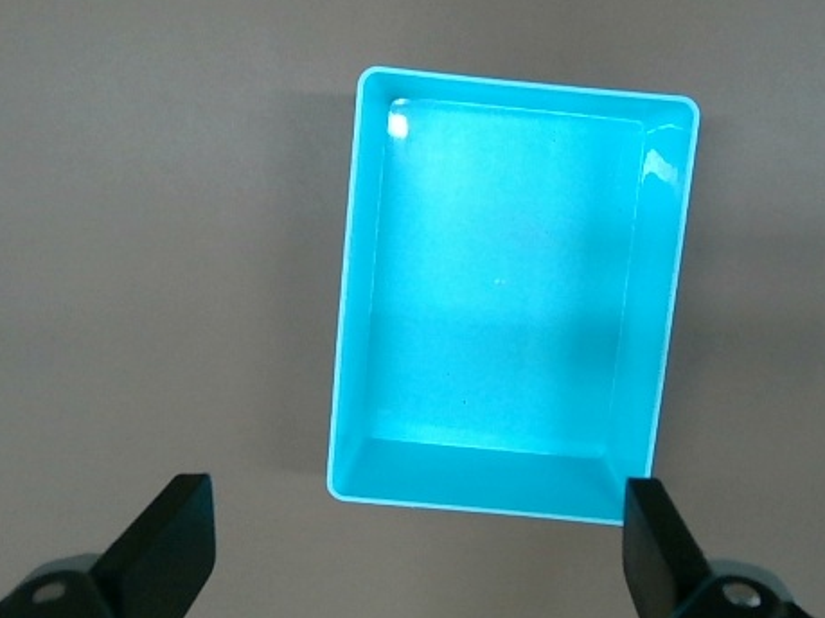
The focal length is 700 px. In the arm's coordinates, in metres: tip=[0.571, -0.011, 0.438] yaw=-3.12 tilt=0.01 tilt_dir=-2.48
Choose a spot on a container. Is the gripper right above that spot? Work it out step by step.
Container: pixel (493, 300)
Spot straight below the gripper: (447, 283)
Gap right in the picture ≈ 0.040 m
Gap up in the picture ≈ -0.015 m
Picture right, in the arm's axes = (cos(yaw), sin(yaw)) = (cos(-3.12), sin(-3.12)) = (-1.000, -0.022)
Picture up, in the arm's axes = (-sin(yaw), cos(yaw)) = (0.022, -1.000)
Move = gap right × picture right + gap up × picture up = 0.040 × (-1.000, -0.022) + (-0.015) × (0.022, -1.000) = (-0.040, 0.014) m
Target = tip + move = (0.571, -0.011) + (-0.040, 0.014) = (0.531, 0.003) m
Length of the move = √((-0.040)² + 0.014²) = 0.042 m
Lined up (within 0.02 m)? 0.042 ≥ 0.02, so no
